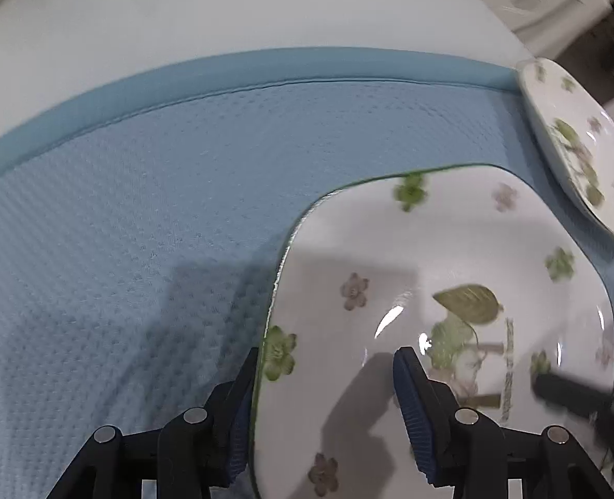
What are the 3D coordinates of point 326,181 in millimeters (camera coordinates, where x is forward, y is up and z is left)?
(149, 32, -9)

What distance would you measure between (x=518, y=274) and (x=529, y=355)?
0.133ft

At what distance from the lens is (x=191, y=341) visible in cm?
12.1

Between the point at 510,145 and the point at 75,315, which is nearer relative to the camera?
the point at 75,315

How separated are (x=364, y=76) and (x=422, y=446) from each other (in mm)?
190

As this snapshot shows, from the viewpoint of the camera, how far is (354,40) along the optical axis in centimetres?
19.8

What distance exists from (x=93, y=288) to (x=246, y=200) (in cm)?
8.2

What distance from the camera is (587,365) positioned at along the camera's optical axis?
0.349ft

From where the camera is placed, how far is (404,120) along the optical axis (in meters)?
0.168

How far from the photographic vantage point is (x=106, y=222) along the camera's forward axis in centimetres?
12.9

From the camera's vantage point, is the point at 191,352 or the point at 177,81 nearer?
the point at 191,352

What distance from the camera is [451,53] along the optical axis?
22.1 centimetres

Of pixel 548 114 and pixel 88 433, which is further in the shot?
pixel 548 114

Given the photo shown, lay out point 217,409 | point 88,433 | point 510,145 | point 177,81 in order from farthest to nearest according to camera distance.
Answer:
point 510,145, point 177,81, point 88,433, point 217,409

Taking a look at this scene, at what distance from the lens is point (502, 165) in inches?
6.89

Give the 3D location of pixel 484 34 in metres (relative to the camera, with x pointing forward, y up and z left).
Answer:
(0.254, 0.245, -0.188)

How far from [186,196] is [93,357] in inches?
3.33

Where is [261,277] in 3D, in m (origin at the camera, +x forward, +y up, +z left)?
(0.133, -0.011, 0.019)

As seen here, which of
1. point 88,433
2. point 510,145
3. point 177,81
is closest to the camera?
point 88,433

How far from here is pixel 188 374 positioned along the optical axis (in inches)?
4.60

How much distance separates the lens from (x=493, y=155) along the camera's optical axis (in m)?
0.175

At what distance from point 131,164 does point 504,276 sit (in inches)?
7.48

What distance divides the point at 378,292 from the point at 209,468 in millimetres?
89
